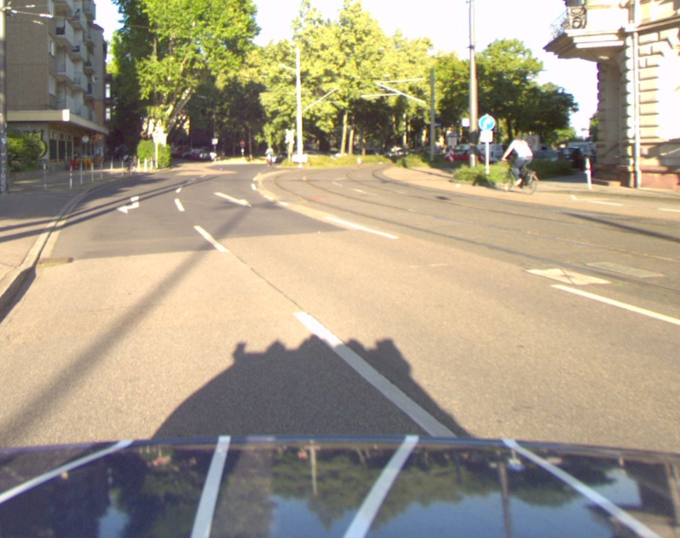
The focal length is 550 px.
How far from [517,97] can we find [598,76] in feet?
145

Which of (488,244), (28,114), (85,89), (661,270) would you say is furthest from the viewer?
(85,89)

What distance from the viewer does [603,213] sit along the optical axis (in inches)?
585

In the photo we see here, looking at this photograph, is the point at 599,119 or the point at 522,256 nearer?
the point at 522,256

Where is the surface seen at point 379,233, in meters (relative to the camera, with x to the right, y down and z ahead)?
(0.63, -0.71, 11.03)

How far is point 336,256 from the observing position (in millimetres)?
8765

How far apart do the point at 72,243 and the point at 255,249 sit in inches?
144

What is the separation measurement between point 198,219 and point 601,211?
9969mm

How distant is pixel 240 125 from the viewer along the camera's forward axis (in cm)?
7015

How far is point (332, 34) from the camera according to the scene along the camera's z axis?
2148 inches

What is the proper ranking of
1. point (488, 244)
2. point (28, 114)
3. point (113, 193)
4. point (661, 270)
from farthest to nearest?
point (28, 114) → point (113, 193) → point (488, 244) → point (661, 270)

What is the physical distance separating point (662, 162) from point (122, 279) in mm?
16990

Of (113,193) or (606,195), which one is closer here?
(606,195)

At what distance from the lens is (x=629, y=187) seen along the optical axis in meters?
19.5

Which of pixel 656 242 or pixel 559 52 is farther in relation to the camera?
pixel 559 52

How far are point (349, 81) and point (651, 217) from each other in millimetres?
41903

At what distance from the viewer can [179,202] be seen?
54.8 ft

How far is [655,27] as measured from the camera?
57.8ft

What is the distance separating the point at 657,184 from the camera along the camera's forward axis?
61.5 ft

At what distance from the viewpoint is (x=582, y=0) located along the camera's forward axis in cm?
2010

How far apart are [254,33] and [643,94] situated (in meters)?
43.1

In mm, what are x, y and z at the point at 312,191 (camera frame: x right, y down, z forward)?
(-1191, -2906, 20767)

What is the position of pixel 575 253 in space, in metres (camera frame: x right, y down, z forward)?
(3.39, -0.34, 9.44)
